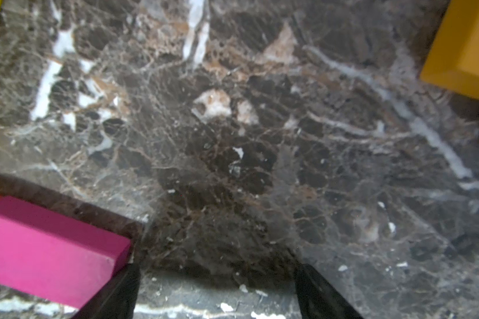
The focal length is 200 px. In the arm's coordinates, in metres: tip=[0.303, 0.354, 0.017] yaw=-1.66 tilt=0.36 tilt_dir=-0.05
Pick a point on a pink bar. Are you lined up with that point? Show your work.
Pink bar: pixel (30, 249)
Going straight down, the gripper lands at: (217, 269)
Error right in the picture ≈ -0.076 m
Error up in the picture ≈ 0.018 m
Picture right, in the arm's axes = (cos(yaw), sin(yaw)) = (cos(-1.66), sin(-1.66)) = (-0.089, -0.996)
Picture up, in the arm's axes = (-sin(yaw), cos(yaw)) = (0.996, -0.089)
Move = error right × picture right + error up × picture up = -0.076 × (-0.089, -0.996) + 0.018 × (0.996, -0.089) = (0.025, 0.074) m
New position = tip + move = (0.303, 0.354) + (0.025, 0.074) = (0.328, 0.428) m
Distance to move = √(0.025² + 0.074²) = 0.078 m
Lined up (within 0.02 m)? 0.078 ≥ 0.02, so no
